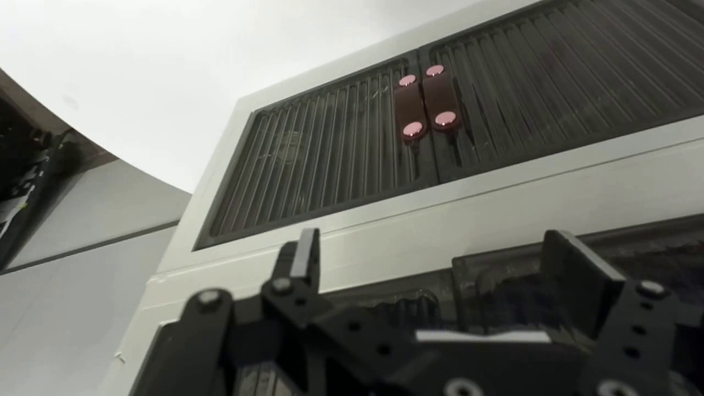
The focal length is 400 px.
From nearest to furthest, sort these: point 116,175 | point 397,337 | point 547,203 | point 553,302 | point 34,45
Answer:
point 397,337
point 553,302
point 547,203
point 34,45
point 116,175

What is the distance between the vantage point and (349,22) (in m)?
0.440

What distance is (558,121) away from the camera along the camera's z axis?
251mm

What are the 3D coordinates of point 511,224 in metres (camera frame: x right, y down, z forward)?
(0.083, 0.013, 0.209)

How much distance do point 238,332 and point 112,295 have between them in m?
0.900

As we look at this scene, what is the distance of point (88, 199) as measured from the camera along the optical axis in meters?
1.300

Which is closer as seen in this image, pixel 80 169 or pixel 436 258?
pixel 436 258

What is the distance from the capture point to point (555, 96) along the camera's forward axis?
26.9cm

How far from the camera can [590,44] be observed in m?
0.291

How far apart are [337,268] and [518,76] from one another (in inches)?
7.79

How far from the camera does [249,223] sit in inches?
12.68

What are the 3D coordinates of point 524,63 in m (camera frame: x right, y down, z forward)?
(0.133, -0.104, 0.311)

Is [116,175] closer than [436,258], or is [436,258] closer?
[436,258]

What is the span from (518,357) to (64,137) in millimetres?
1913

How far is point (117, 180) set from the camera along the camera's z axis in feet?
4.295

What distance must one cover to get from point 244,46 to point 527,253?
0.399m

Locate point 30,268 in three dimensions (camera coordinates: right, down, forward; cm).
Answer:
(-88.7, 19.4, 111.6)

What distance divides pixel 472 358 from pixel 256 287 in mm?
197

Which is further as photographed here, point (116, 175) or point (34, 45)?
point (116, 175)

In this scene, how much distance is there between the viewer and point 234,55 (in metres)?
0.476

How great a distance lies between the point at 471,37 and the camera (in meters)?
0.376

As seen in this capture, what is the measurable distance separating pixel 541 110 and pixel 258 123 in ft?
0.963

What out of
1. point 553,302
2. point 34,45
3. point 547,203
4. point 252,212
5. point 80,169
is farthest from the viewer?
point 80,169
